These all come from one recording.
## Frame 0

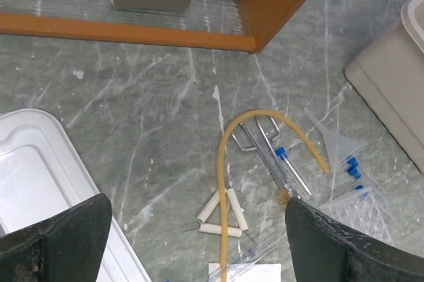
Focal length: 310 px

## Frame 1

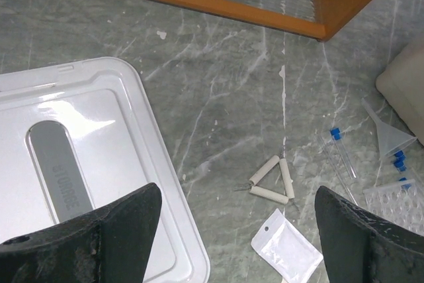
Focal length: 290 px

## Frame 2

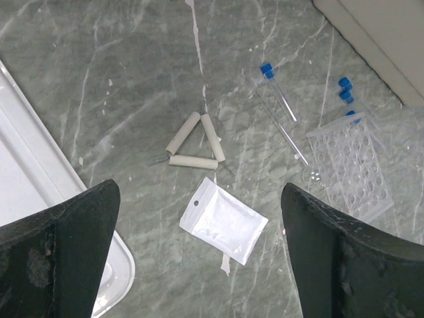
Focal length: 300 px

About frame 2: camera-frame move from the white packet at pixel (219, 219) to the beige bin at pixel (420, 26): 23.2 centimetres to the right, 22.0 centimetres up and 1.2 centimetres forward
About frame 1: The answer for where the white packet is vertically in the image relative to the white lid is down.
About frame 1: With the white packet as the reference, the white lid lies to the left in the picture.
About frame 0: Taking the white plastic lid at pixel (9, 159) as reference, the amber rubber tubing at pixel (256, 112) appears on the right side in the photo.
